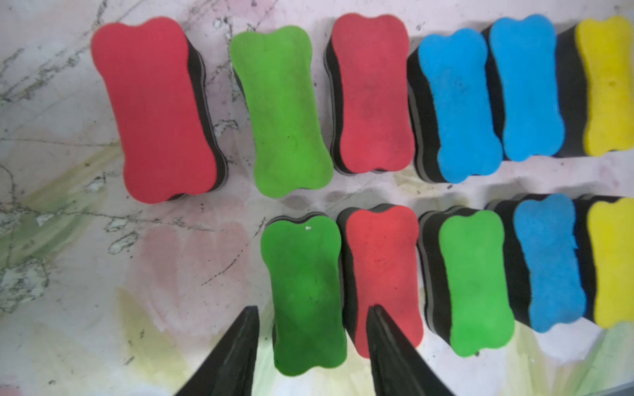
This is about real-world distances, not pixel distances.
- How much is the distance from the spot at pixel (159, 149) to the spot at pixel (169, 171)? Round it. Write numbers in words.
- One centimetre
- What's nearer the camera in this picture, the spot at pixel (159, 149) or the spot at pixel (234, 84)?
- The spot at pixel (159, 149)
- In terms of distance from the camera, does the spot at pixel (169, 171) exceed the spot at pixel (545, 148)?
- No
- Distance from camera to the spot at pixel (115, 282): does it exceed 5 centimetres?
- Yes
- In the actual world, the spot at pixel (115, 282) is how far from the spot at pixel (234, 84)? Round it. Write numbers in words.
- Eleven centimetres
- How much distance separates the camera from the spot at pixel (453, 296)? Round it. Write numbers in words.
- Twelve centimetres
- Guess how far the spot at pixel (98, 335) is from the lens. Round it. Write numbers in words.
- Eleven centimetres
